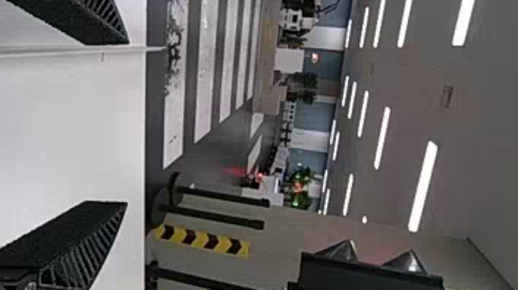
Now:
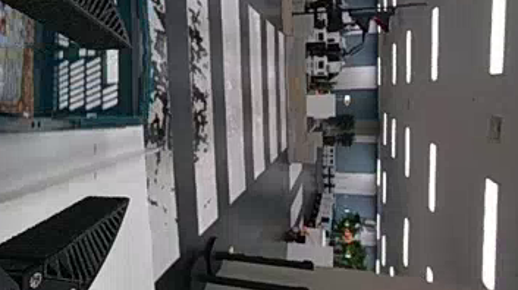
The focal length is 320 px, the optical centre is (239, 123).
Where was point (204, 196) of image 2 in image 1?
[171, 132]
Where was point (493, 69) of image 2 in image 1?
[456, 41]
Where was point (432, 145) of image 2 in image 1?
[386, 109]
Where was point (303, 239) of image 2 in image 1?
[257, 185]
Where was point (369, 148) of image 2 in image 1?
[327, 108]
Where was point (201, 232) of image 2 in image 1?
[166, 166]
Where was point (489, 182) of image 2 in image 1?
[431, 144]
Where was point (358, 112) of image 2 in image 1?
[323, 72]
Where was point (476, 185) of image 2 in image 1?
[419, 146]
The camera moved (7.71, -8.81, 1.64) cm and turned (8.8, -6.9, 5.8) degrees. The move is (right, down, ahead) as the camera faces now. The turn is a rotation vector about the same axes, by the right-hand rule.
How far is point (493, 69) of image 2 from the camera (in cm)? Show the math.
Match in image 1: (456, 41)
Lens distortion: small
Corrected for the turn = (456, 41) rotated by (-8.8, 6.9, -5.8) degrees = (501, 62)
Shift in x = 501 - 493 = 8 px, too small to triangulate
Depth ≈ 338.8 cm
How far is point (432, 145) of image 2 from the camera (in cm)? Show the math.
Match in image 1: (386, 109)
Lens distortion: small
Corrected for the turn = (386, 109) rotated by (-8.8, 6.9, -5.8) degrees = (436, 141)
Shift in x = 436 - 432 = 4 px, too small to triangulate
Depth ≈ 579.2 cm
